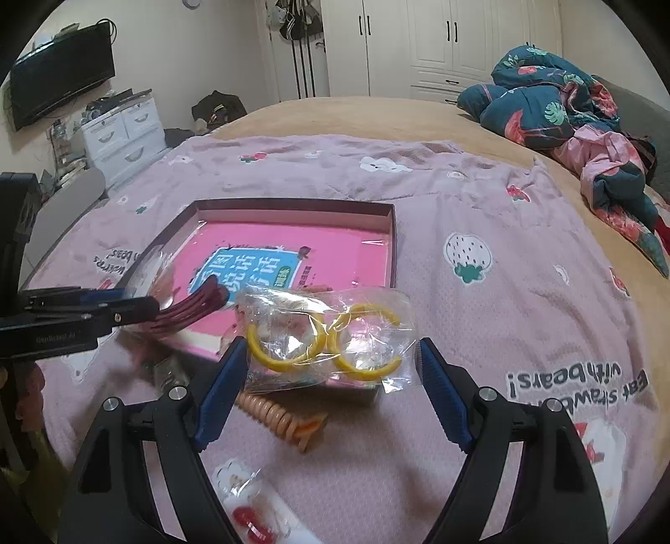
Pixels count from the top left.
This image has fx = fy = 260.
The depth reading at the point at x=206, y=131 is 148.0 cm.
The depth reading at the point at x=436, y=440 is 14.5 cm.
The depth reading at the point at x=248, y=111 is 242.8 cm.
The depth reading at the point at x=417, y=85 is 182.1 cm.
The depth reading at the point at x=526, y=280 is 22.7 cm.
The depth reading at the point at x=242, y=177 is 44.7 cm.
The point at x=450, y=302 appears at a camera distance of 22.5 cm.
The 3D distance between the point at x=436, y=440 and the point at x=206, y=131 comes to 202.2 cm.
